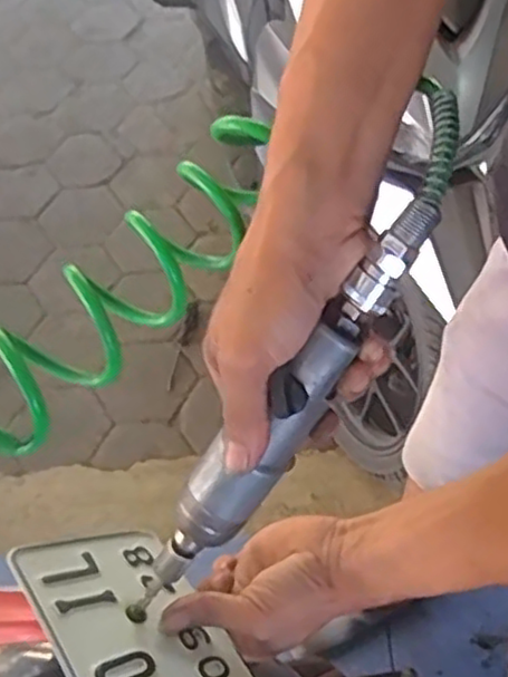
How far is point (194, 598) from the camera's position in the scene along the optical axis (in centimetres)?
44.5

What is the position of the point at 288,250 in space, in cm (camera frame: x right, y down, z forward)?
(1.6, -3.8, 33.5)

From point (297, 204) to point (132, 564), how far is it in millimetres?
272

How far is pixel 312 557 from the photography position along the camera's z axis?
446mm

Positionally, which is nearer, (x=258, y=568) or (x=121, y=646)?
(x=121, y=646)

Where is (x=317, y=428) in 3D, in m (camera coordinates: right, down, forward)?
(0.033, 0.047, 0.378)

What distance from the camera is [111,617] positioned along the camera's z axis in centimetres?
43.0

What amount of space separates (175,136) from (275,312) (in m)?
1.911

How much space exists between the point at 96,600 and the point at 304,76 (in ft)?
1.016

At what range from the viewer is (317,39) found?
34.2cm

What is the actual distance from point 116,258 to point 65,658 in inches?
61.15

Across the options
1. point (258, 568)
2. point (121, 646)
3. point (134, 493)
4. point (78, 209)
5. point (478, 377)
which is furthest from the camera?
point (78, 209)

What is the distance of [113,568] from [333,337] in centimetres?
22.5

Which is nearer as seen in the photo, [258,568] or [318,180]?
[318,180]

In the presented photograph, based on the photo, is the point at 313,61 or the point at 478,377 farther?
the point at 478,377

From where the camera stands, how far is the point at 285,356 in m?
0.343

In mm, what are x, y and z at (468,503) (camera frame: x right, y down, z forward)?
(115, 89, 388)

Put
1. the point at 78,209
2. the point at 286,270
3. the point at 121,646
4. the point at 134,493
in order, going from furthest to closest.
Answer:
the point at 78,209
the point at 134,493
the point at 121,646
the point at 286,270

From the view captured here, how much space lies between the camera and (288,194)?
0.336 meters

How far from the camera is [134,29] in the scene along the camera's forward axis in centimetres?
243.4

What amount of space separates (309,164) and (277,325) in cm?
7.2

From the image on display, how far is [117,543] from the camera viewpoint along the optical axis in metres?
0.487

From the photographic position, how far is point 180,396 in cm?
165.1
